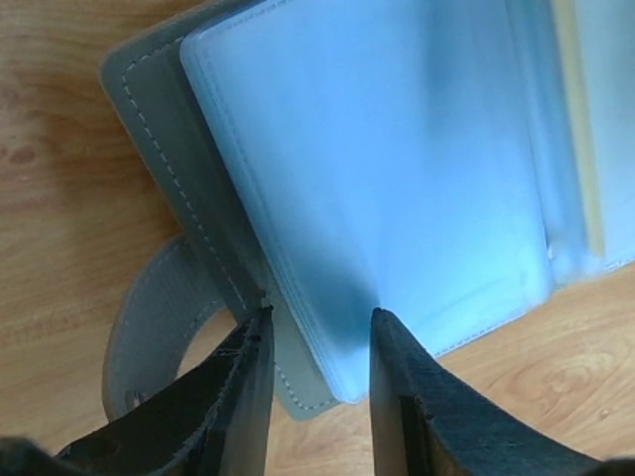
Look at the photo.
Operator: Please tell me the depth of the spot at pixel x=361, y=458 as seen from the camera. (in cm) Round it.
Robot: 19 cm
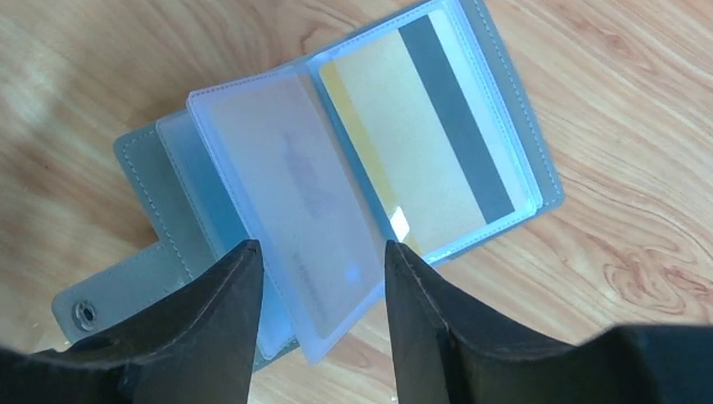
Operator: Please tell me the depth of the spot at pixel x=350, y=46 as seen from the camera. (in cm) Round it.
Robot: 18 cm
